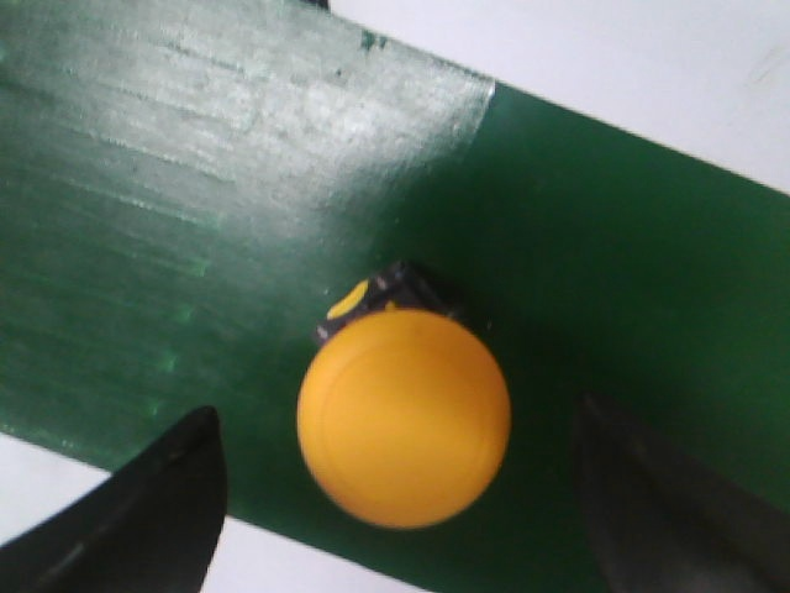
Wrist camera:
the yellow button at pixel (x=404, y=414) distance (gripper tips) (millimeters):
15
